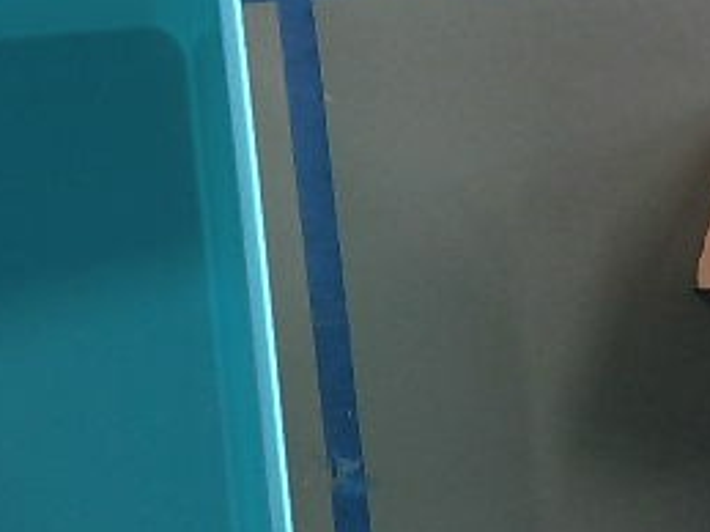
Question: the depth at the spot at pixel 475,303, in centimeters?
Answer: 35.7 cm

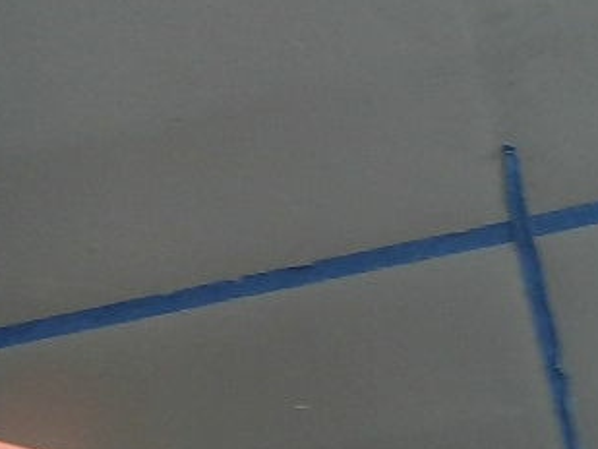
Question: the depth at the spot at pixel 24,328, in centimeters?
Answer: 41.3 cm

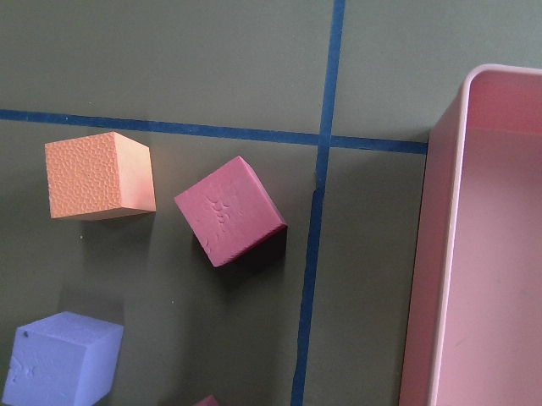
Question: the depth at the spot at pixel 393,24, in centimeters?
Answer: 34.6 cm

